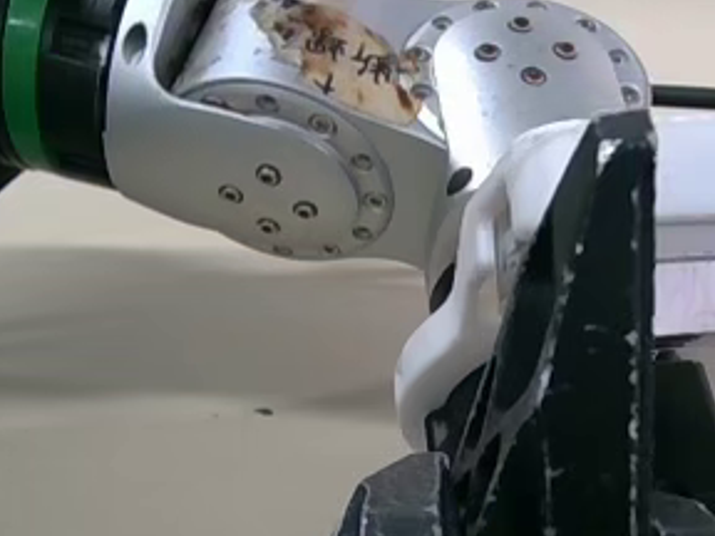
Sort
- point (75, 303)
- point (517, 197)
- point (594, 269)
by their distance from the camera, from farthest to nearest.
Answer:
point (75, 303)
point (517, 197)
point (594, 269)

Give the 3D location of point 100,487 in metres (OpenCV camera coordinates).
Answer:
(-0.061, 0.053, 0.236)

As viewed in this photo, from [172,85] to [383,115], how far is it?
0.05 metres

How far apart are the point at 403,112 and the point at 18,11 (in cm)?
8.3

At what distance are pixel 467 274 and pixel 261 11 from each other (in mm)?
95

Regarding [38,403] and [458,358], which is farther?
[38,403]

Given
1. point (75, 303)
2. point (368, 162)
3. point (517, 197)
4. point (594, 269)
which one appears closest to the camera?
point (594, 269)

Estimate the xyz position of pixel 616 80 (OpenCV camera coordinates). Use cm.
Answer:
(5.4, -3.9, 20.4)

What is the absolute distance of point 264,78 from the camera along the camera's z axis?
0.21m

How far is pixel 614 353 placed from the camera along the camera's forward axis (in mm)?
70

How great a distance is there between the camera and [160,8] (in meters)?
0.22

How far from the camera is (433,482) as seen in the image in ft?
0.26

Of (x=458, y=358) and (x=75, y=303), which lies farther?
(x=75, y=303)

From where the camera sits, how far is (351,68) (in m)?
0.21

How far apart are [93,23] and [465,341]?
0.12 m

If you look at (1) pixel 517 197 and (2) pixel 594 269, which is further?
(1) pixel 517 197

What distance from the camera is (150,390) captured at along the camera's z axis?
0.868 feet

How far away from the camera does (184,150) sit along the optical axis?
0.726ft

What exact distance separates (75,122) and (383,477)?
0.16 meters

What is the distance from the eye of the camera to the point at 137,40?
0.719 ft

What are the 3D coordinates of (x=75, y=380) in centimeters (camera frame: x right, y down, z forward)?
(-7.5, 3.1, 26.9)

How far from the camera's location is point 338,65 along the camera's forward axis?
21.5 cm
